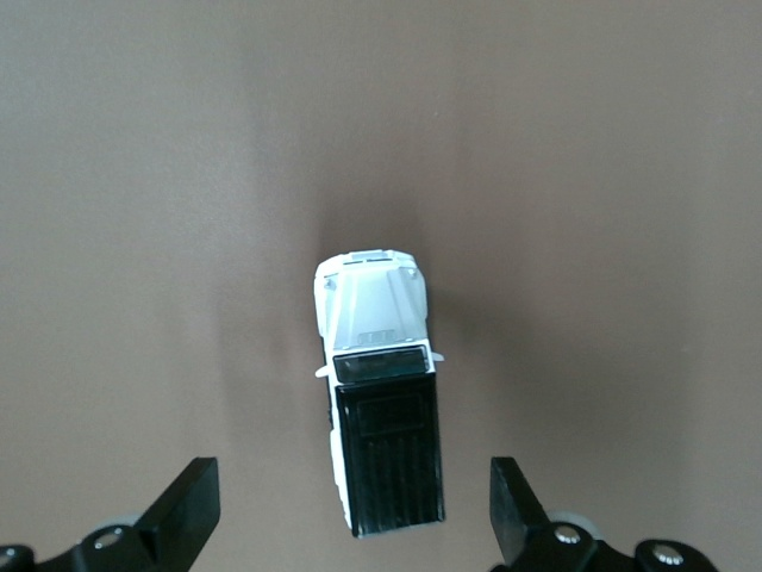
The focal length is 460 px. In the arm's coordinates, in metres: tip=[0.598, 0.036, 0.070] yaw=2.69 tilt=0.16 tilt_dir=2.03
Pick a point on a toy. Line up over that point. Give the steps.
Toy: at (378, 406)
Where the gripper would land: (351, 431)
Gap right in the picture ≈ 0.011 m
Gap up in the picture ≈ 0.010 m
Picture right, in the arm's axes = (cos(yaw), sin(yaw)) = (cos(2.69), sin(2.69)) = (-0.900, 0.436)
Picture up, in the arm's axes = (-sin(yaw), cos(yaw)) = (-0.436, -0.900)
Move = gap right * picture right + gap up * picture up = 0.011 * (-0.900, 0.436) + 0.010 * (-0.436, -0.900) = (-0.014, -0.004) m
Target = tip + move = (0.598, 0.036) + (-0.014, -0.004) = (0.584, 0.032) m
Distance to move = sqrt((-0.014)^2 + (-0.004)^2) = 0.015 m
Lined up before moving (within 0.02 m)? 0.015 < 0.02, so yes
